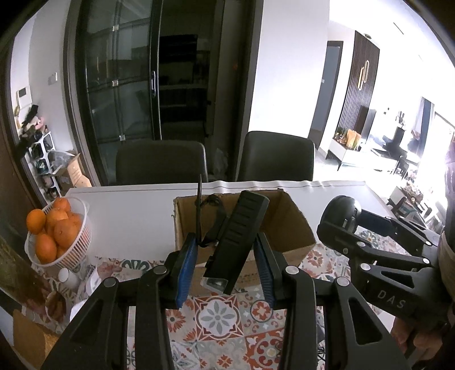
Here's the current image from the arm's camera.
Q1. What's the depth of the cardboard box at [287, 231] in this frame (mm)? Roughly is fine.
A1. 372 mm

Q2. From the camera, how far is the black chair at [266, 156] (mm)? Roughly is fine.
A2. 796 mm

